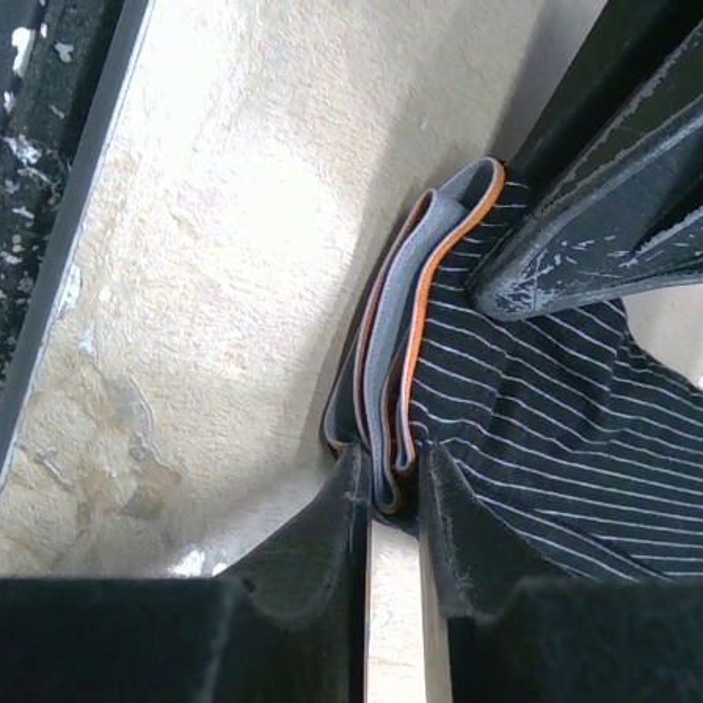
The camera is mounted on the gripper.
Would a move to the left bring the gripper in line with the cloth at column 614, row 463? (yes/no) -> No
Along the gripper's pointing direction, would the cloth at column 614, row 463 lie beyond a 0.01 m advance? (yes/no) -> Yes
